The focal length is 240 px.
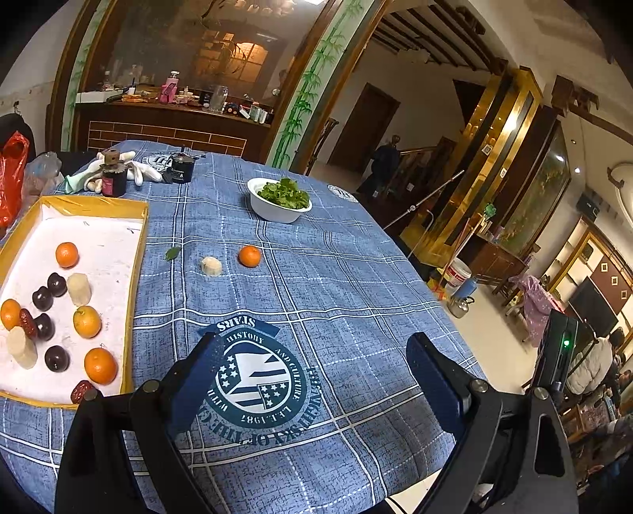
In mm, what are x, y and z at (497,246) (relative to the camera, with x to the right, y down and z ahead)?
(2466, -265, 2609)

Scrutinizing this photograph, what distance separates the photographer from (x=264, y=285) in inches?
13.87

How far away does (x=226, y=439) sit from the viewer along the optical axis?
0.17 metres

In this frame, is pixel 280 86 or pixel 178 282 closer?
pixel 178 282

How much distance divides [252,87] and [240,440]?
1533 millimetres

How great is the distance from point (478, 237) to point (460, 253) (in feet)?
0.97

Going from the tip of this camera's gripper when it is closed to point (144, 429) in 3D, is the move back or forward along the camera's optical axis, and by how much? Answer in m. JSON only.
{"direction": "back", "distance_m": 0.085}

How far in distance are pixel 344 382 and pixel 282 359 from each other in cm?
8.0

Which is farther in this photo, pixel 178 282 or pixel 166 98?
pixel 166 98

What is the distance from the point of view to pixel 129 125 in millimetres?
816

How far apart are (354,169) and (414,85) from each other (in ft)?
8.10

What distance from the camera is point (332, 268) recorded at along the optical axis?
18.25 inches

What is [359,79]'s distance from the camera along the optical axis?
3770mm

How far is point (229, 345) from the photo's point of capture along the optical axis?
0.813 ft

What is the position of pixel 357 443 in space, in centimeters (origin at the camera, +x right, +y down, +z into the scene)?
(4.4, 18.6, 20.4)

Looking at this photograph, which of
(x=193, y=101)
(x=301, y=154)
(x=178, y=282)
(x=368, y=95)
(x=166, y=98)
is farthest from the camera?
(x=368, y=95)

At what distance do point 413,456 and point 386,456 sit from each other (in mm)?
40

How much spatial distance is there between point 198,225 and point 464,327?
8.179 feet

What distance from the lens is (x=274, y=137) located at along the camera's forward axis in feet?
4.00

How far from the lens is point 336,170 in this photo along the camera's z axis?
4816 mm

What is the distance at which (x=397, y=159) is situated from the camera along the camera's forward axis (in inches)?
118.25

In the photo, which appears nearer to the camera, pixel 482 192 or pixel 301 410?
pixel 301 410

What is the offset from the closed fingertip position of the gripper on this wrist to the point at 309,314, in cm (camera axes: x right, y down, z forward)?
(-0.9, 3.4, 20.8)

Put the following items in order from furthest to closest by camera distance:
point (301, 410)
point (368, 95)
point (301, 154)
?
point (368, 95), point (301, 154), point (301, 410)

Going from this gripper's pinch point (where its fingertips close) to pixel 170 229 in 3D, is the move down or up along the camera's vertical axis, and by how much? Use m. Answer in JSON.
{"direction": "up", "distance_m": 0.097}

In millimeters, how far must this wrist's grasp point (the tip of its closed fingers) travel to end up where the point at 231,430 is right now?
145

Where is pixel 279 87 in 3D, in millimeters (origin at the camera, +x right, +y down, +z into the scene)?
(-208, -1044, 1129)
